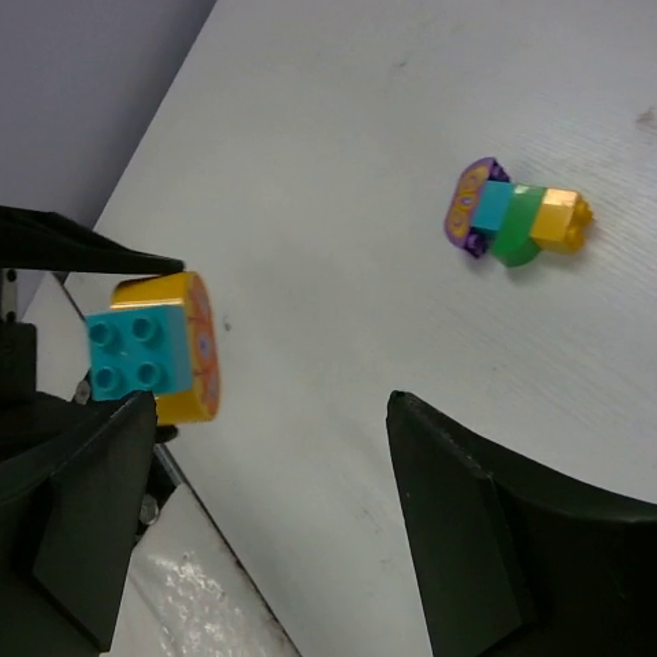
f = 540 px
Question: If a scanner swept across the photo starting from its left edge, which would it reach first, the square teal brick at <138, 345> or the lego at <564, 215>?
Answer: The square teal brick.

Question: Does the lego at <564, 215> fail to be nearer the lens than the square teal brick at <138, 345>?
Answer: Yes.

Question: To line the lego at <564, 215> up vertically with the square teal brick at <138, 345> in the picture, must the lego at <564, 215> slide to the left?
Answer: Yes.

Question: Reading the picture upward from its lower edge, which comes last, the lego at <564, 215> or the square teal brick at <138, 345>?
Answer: The lego.

